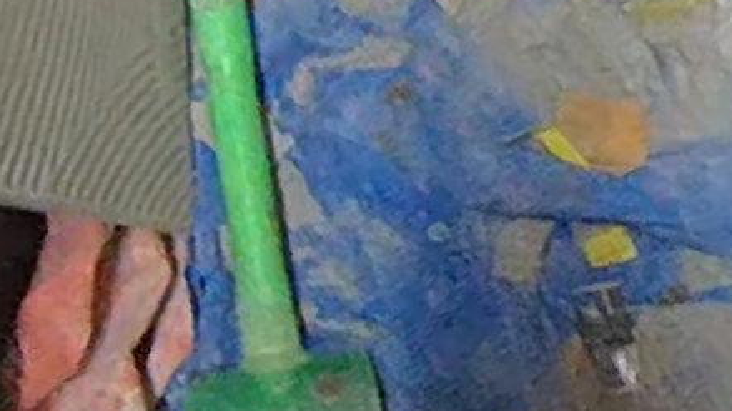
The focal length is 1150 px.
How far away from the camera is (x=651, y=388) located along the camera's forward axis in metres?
0.616

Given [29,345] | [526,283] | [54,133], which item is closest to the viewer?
[54,133]

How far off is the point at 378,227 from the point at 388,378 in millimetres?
84

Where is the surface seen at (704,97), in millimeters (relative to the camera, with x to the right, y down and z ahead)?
(192, -61, 646)

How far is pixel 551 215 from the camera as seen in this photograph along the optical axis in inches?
24.82

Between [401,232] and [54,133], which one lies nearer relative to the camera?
[54,133]

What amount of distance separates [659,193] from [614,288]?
0.059m

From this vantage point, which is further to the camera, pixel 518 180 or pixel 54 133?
pixel 518 180

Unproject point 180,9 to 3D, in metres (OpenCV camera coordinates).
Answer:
(-0.101, -0.107, 0.627)

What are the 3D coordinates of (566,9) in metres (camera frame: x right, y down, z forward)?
(0.115, -0.113, 0.657)

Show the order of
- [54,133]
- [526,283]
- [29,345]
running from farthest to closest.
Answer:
[526,283] → [29,345] → [54,133]

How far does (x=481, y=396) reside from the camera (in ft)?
1.985

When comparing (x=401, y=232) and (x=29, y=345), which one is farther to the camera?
(x=401, y=232)

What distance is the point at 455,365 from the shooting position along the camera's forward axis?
23.97 inches

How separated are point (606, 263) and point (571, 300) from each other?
2.8 centimetres

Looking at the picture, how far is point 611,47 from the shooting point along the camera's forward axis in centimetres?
65.2

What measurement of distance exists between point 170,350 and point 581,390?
8.52 inches

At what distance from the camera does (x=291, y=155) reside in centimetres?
64.2

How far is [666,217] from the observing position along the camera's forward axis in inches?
24.86

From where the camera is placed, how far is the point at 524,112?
2.102ft

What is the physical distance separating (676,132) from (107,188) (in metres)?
0.317

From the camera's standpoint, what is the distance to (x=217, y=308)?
2.025 ft

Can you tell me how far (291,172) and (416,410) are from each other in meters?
0.147
